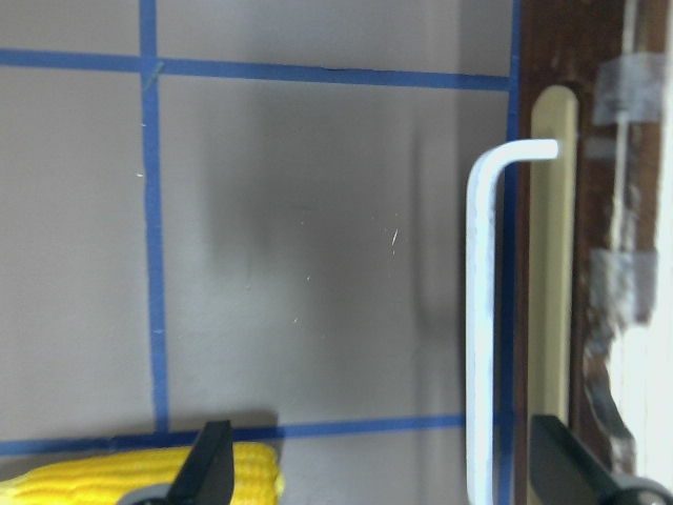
For a loop over y counting up from 0 in top-left-origin pixel coordinates, which is reached first, the blue tape at [338, 428] or the white handle at [480, 262]?
The white handle
Pick the item nearer the photo's left edge: the blue tape at [338, 428] or the white handle at [480, 262]?
The blue tape
Rotate this picture by 180°. Which side is the white handle at [480, 262] on relative to the blue tape at [338, 428], right or left?
Left
In a depth map coloured red for near and blue for far, would the white handle at [480, 262] be bluer than the blue tape at [338, 428]?
No
